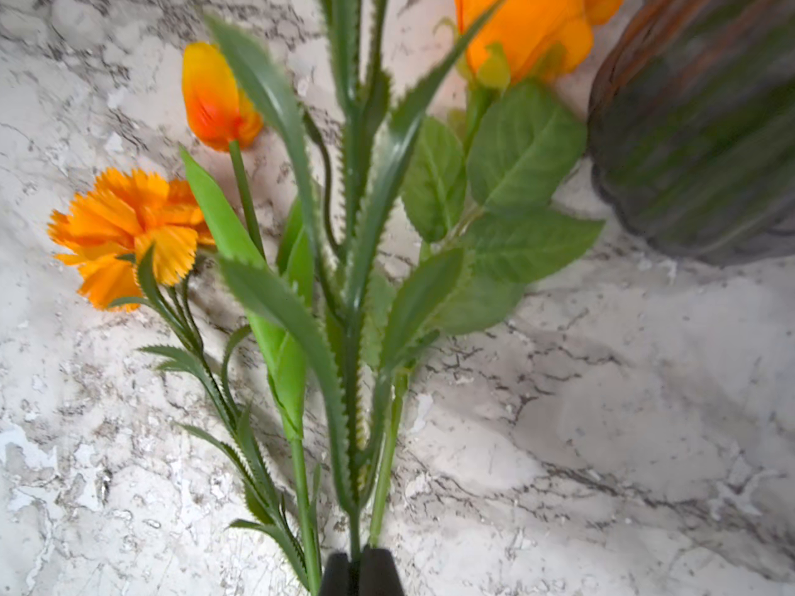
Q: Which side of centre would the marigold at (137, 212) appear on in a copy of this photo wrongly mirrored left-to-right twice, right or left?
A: left
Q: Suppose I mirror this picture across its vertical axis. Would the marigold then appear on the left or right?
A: right
